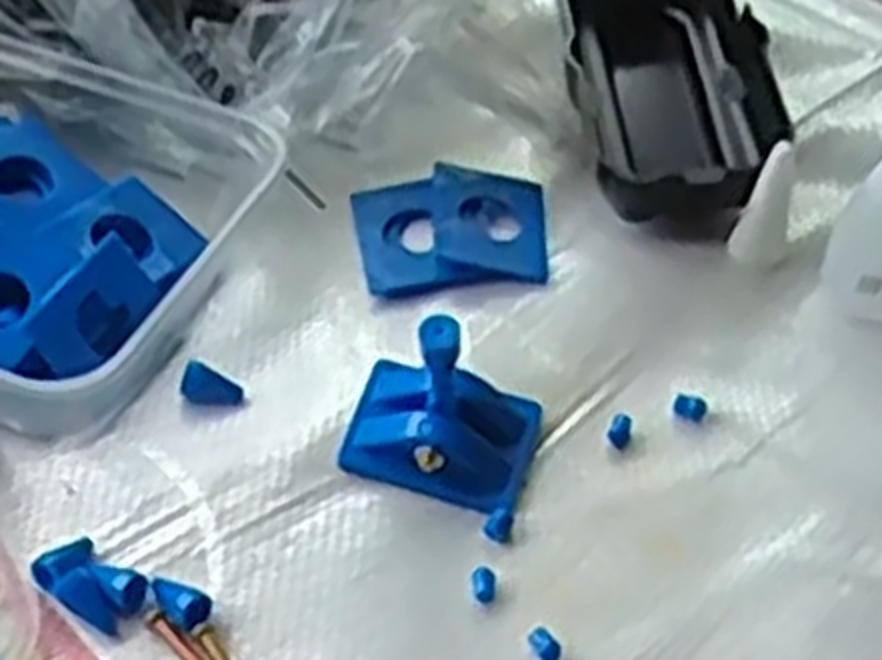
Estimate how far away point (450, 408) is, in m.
0.341
